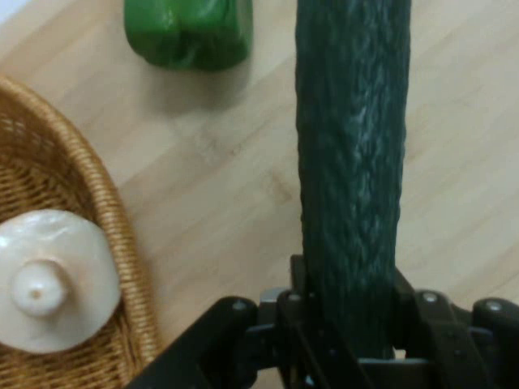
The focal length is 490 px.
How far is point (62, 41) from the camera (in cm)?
32.1
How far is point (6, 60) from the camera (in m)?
0.32
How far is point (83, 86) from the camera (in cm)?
31.7
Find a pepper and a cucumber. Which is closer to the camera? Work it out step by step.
Pepper: pixel (188, 31), depth ≈ 25.5 cm
Cucumber: pixel (353, 162), depth ≈ 13.3 cm
Comparison: 13.3 < 25.5
Closer to the camera: cucumber
